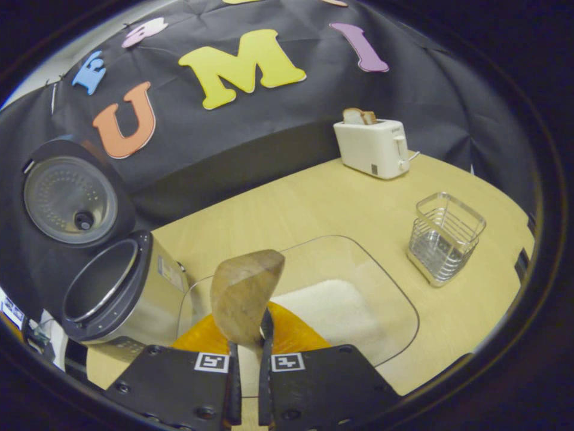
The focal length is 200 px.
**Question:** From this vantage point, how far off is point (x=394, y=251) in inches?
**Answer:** 12.0

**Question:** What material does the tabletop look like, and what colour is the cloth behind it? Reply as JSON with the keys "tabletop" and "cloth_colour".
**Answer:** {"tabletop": "light wood", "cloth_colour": "black"}

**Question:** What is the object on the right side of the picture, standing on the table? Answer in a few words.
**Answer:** a metal wire basket

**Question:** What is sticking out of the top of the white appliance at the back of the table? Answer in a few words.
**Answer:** slices of bread

